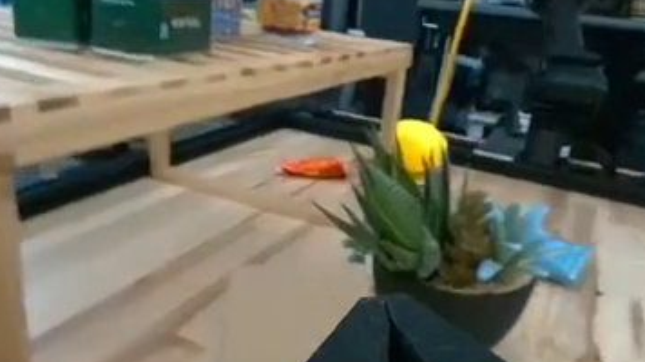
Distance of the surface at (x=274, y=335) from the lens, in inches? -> I'd say 15.0 inches.
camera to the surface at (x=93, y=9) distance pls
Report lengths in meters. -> I'd estimate 0.250 meters.
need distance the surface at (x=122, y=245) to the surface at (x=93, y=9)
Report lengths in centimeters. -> 28.3 centimeters or so.
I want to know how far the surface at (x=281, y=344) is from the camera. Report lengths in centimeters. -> About 37.2 centimeters.
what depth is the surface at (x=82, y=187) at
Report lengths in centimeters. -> It's 58.9 centimeters away.
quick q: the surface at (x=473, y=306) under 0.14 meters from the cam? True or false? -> False
